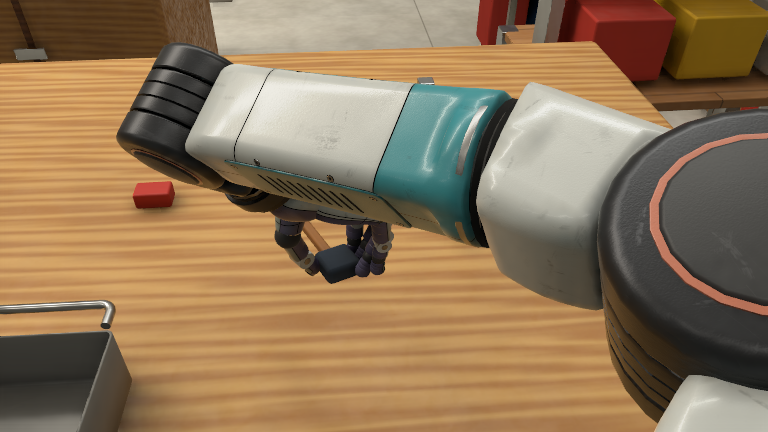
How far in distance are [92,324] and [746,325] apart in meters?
0.71

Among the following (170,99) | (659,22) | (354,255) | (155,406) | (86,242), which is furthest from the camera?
(659,22)

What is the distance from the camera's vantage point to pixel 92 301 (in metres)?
0.63

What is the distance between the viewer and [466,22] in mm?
3677

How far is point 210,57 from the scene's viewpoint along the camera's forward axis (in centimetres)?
36.0

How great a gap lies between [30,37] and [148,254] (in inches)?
64.21

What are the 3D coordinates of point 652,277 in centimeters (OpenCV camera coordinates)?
(8.0, 1.8, 17.9)

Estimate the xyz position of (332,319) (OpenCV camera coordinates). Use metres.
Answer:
(-0.062, 0.124, 0.721)

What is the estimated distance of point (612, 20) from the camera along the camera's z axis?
1.56m

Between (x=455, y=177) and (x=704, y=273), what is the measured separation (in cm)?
10.5

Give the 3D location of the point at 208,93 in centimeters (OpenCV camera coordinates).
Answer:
(-10.4, -7.3, 35.7)

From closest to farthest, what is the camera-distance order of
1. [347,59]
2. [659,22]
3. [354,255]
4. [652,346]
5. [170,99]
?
[652,346] → [170,99] → [354,255] → [347,59] → [659,22]

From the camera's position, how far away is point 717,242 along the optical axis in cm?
17.6

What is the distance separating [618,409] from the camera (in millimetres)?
629

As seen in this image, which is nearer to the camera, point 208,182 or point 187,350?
point 208,182

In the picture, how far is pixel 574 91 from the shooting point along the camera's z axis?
1173 mm

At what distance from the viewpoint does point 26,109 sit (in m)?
1.10

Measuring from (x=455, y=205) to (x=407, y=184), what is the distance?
0.02 metres

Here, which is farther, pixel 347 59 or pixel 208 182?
pixel 347 59

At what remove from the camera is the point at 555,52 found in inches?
51.63

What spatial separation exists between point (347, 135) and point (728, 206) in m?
0.17

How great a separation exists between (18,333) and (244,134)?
21.72 inches
